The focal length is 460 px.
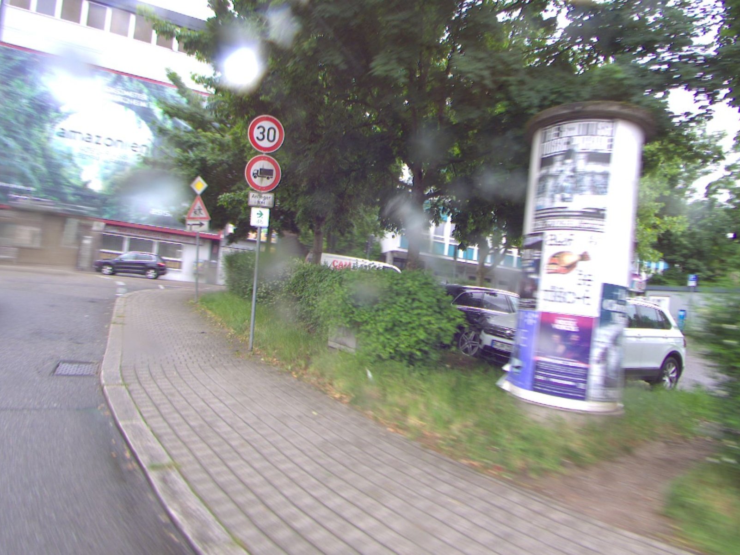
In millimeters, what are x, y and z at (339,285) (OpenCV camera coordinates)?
(-489, 123, 7363)

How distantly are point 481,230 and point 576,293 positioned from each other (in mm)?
4677

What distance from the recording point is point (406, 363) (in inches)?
244

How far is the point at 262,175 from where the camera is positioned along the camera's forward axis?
777 cm

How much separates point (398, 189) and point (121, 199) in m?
29.3

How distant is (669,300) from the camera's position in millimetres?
30410

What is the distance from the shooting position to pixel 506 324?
736 cm

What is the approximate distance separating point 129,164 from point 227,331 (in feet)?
90.4

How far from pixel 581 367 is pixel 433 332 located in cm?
206

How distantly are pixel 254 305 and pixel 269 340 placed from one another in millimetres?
3646

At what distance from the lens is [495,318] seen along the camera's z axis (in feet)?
25.4

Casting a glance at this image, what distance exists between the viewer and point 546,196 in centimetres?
501

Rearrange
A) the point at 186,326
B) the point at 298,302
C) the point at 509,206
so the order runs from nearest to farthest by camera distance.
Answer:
1. the point at 509,206
2. the point at 186,326
3. the point at 298,302

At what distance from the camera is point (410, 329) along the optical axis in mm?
6210

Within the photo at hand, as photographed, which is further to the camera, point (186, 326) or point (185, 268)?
point (185, 268)

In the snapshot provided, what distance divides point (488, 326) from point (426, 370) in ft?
6.34

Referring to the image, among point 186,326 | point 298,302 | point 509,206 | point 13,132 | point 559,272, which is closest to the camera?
point 559,272

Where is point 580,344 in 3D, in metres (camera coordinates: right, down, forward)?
(2.19, 0.67, 4.66)

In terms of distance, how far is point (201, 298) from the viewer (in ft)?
50.7

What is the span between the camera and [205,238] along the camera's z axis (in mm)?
34520

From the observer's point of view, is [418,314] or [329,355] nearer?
[418,314]

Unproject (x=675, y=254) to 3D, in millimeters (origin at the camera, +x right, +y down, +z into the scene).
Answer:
(25067, -1843, 36568)

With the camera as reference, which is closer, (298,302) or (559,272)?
(559,272)
